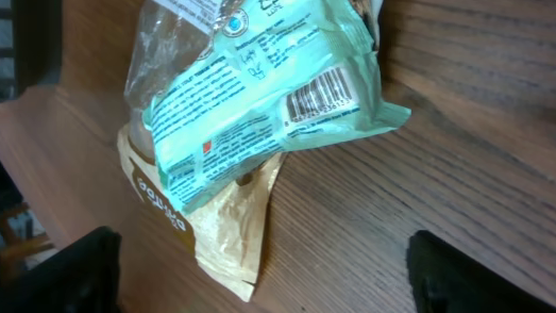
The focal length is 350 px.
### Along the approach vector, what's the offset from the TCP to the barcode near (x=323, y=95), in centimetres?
4.8 centimetres

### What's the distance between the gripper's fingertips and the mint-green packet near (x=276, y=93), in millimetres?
65 millimetres

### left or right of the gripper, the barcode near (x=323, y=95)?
Right

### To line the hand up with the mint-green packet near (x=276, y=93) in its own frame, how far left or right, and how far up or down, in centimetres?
Right by 0.2 centimetres and up by 2.2 centimetres

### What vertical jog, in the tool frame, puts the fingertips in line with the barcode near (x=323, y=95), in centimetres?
Up by 2.6 centimetres

